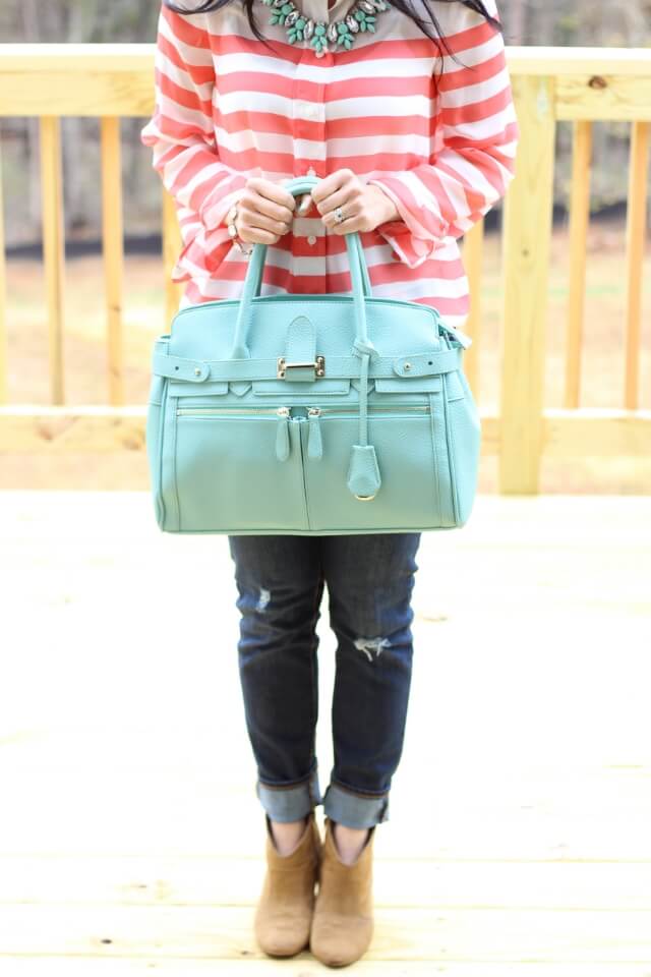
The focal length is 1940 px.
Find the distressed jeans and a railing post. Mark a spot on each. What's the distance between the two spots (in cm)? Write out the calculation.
Distressed jeans: pixel (294, 667), depth: about 257.3 cm
Railing post: pixel (527, 286), depth: about 448.4 cm
Offset in the image plane: about 87.0 cm
Depth offset = 448.4 - 257.3 = 191.1 cm
Distance = sqrt(offset in the image plane^2 + depth offset^2) = sqrt(87.0^2 + 191.1^2) = 210.0 cm
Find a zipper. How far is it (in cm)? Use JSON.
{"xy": [310, 420], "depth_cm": 235.5}
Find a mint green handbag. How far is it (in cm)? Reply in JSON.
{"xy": [310, 414], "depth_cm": 235.9}
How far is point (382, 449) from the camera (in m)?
2.365
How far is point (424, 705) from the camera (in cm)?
328.4
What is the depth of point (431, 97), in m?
2.468
